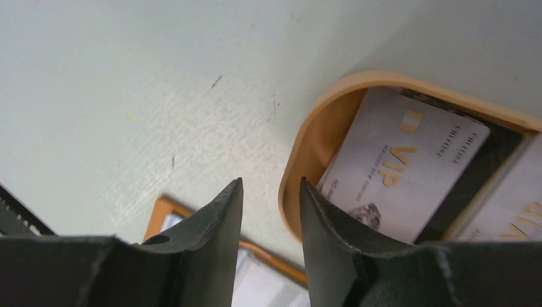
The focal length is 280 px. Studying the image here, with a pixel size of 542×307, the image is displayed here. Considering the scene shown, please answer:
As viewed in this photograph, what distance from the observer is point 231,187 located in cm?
12.8

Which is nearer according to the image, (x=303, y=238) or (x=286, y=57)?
(x=303, y=238)

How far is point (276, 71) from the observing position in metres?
0.160

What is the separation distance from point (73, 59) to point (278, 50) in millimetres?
142

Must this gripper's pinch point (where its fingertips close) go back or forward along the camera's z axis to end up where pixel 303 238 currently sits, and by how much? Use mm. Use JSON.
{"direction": "back", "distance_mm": 19}

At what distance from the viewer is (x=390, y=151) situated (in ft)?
0.486

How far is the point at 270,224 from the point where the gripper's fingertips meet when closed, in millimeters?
67

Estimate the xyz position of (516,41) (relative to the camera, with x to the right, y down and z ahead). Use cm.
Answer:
(11.6, -5.4, 13.0)

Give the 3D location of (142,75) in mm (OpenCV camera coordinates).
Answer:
(-85, -51, 179)

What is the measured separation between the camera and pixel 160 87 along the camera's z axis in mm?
180

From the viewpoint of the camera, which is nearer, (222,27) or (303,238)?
(303,238)

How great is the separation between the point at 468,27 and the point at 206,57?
13.9 cm

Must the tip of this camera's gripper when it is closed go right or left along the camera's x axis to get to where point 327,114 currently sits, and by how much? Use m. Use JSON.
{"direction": "right", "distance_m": 0.029}

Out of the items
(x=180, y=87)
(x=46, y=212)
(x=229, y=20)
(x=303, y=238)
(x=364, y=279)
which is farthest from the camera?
(x=46, y=212)

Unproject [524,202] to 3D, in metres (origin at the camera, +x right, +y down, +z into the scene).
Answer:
(0.136, 0.026, 0.147)

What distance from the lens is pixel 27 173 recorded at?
0.789 feet

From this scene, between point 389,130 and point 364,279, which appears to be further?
point 389,130

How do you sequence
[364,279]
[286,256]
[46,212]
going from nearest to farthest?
[364,279], [286,256], [46,212]

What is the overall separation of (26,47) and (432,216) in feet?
0.943

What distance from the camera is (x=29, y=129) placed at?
0.721ft

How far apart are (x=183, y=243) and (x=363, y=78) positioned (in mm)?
103

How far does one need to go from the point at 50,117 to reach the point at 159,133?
0.305 ft

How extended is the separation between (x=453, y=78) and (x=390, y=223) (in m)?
0.087

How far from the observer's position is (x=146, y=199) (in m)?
0.223

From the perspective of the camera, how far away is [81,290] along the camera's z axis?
1.18 inches

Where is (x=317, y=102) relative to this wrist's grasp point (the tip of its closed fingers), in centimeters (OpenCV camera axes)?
(2.3, -4.1, -2.0)

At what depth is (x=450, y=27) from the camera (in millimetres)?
134
